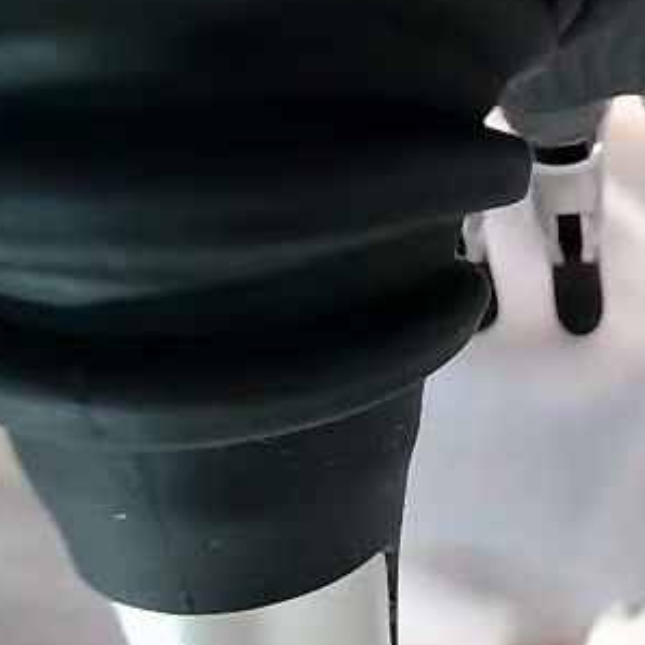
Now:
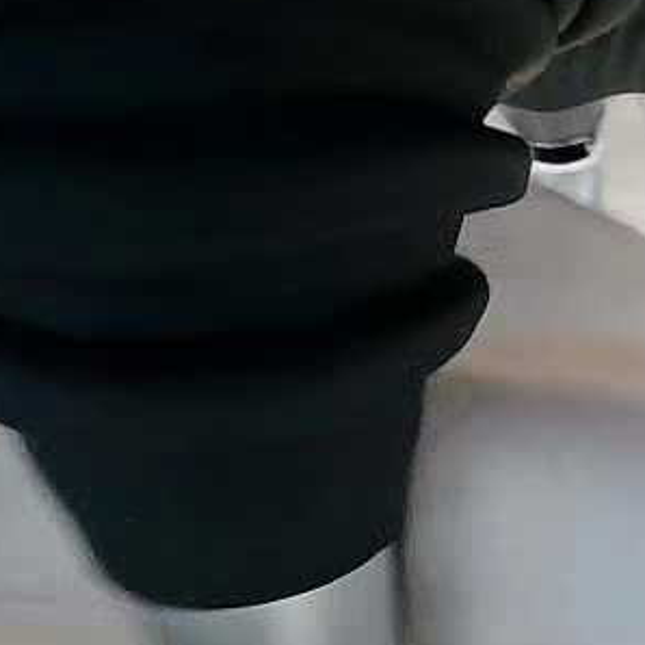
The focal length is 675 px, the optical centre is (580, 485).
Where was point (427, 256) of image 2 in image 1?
on the gripper
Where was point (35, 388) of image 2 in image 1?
on the gripper
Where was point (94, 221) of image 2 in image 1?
on the gripper
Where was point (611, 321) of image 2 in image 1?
hidden
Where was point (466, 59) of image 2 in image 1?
on the gripper
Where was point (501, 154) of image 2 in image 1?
on the gripper
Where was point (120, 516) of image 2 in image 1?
on the gripper
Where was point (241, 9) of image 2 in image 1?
on the gripper
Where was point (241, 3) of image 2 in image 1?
on the gripper
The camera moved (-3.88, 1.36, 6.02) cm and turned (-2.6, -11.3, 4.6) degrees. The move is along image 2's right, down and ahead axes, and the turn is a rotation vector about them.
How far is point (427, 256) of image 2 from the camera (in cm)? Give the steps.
In image 1: it moves with the camera, so can't triangulate
Depth ≈ 6.7 cm
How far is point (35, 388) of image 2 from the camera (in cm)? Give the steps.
In image 1: it moves with the camera, so can't triangulate
Depth ≈ 6.2 cm
